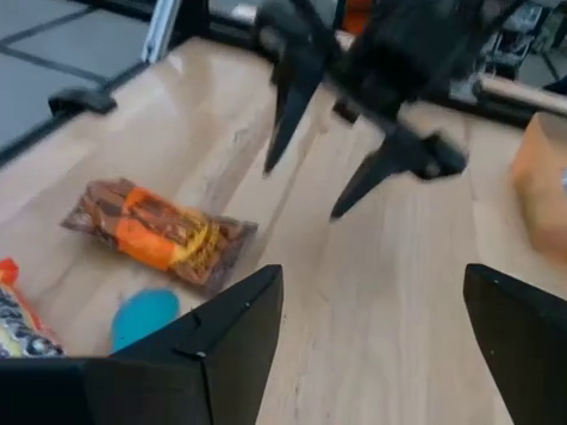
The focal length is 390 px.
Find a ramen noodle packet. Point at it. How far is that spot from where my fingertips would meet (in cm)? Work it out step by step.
Where the fingertips would meet: pixel (373, 277), depth ~ 10.9 cm
Ramen noodle packet: pixel (188, 242), depth ~ 28.4 cm
Ahead = object depth - fingertip depth = 28.4 - 10.9 = 17.5 cm
Right of the fingertips ~ -11.9 cm
Down from the fingertips ~ 0.4 cm
Straight-line distance = sqrt(ahead**2 + right**2 + down**2) = sqrt(17.5**2 + (-11.9)**2 + 0.4**2) = 21.2 cm
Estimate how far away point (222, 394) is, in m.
0.065
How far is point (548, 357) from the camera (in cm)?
7.0
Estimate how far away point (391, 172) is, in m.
0.277
